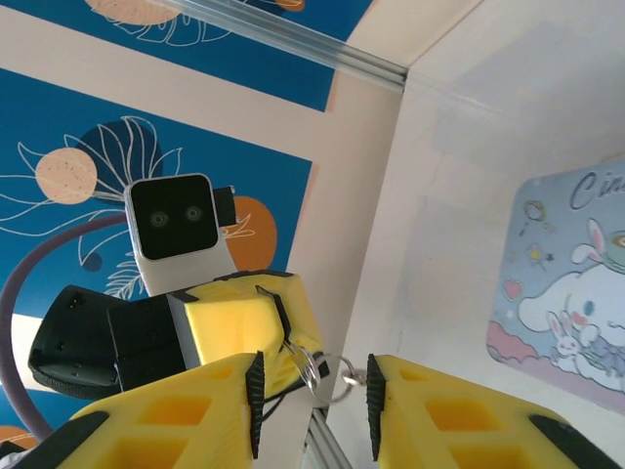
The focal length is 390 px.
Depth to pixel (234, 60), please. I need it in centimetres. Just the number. 75.5
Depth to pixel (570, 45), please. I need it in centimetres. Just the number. 36.1
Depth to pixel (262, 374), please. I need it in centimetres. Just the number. 9.3
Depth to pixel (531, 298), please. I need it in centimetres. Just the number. 24.1
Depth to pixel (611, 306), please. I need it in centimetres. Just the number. 19.2
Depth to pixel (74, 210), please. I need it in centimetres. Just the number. 68.7
